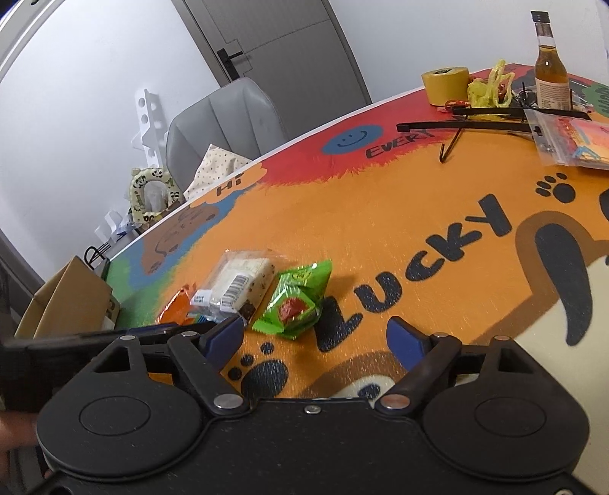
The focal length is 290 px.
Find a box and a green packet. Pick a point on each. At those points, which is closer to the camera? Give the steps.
Box: pixel (75, 301), depth ≈ 24.8 cm
Green packet: pixel (292, 310), depth ≈ 17.8 cm
Depths: 17.8 < 24.8
Closer to the camera: green packet
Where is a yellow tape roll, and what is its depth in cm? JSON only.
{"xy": [445, 85], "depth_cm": 34.4}
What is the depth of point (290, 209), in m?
0.321
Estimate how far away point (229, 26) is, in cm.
134.2
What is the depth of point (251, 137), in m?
0.985
